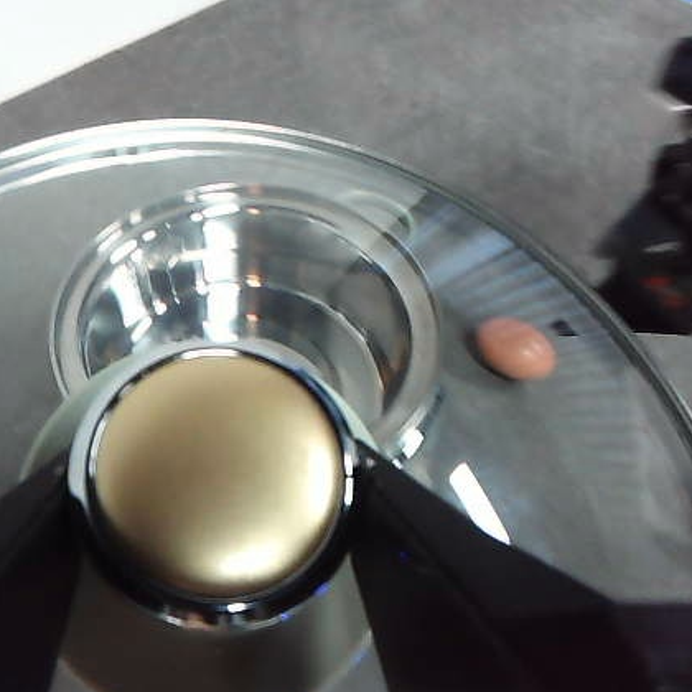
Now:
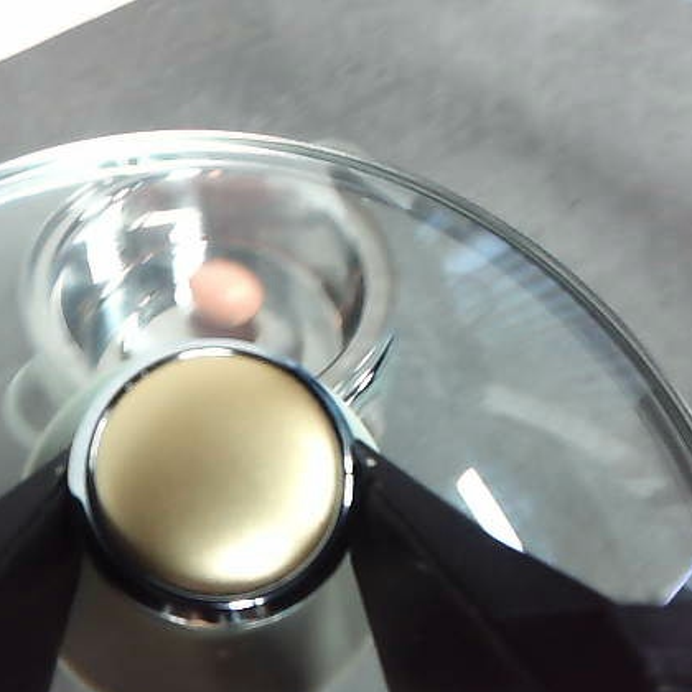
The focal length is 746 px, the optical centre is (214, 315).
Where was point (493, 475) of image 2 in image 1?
[544, 537]
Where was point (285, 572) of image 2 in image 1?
moved
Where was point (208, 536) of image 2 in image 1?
moved
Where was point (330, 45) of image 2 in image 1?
[361, 75]
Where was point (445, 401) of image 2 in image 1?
[491, 455]
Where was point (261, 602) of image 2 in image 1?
moved
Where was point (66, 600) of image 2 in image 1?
on the gripper
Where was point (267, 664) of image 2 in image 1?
moved
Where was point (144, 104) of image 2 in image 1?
hidden
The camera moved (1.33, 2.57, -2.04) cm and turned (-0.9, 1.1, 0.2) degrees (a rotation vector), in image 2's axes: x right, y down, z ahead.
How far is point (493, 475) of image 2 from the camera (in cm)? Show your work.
In image 1: (544, 537)
Lens distortion: small
Corrected for the turn = (544, 537) rotated by (0.9, -1.1, -0.2) degrees = (526, 521)
Disparity in y = 521 − 475 = 46 px
Pixels from centre = 521 − 315 = 206 px
Depth = (focal length × move down − pixels from centre × move ahead) ÷ disparity = (746 × 2.57 − 206 × (-2.04)) ÷ 46 = (1917.22 − (-420.24)) ÷ 46 = 2337.46 ÷ 46 = 50.8 cm
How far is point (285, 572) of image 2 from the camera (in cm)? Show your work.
In image 1: it moved, so can't triangulate
Depth ≈ 9.7 cm
